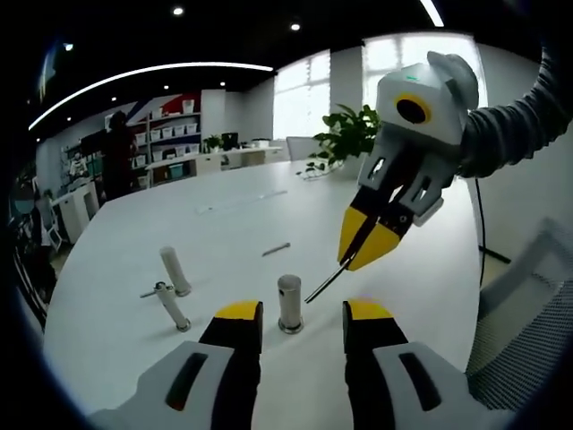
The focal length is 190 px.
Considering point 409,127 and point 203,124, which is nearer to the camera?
point 409,127

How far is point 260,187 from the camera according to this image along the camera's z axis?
66.9cm

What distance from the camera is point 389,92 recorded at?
0.101 metres

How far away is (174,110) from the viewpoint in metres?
3.659

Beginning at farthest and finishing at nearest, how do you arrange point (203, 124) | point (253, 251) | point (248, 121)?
point (248, 121) → point (203, 124) → point (253, 251)

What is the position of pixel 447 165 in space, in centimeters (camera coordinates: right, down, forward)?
(12.1, -4.4, 11.4)

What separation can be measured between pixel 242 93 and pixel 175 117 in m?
2.191

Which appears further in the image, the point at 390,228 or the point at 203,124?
the point at 203,124

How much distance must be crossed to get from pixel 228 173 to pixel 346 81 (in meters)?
2.595

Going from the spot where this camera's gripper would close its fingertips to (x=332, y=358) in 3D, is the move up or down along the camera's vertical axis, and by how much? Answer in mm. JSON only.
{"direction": "down", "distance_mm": 69}

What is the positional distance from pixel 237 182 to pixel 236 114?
5323mm

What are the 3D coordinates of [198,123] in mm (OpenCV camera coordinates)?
(-2662, -2567, 4085)

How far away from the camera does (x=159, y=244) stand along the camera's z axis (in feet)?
0.996

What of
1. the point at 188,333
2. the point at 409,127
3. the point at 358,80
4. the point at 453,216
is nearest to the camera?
the point at 409,127

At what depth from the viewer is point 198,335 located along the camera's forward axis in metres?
0.151

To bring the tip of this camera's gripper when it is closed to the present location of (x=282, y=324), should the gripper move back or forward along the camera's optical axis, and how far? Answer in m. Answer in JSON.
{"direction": "forward", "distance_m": 0.054}

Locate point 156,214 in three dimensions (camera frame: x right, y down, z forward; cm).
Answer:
(-41.4, -1.4, 44.1)

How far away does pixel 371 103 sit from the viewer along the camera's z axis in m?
2.237

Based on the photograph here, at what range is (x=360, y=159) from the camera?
2.596 feet

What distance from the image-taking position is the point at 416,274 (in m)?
0.237

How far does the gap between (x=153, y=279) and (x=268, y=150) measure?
10.791ft

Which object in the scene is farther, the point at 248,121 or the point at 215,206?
the point at 248,121

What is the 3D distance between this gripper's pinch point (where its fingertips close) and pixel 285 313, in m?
0.054

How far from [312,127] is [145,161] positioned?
159.75 inches

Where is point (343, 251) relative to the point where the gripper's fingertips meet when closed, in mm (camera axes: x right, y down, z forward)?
(34, -32, 38)

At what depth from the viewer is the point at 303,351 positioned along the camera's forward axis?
0.479ft

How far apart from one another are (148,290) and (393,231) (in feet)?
1.002
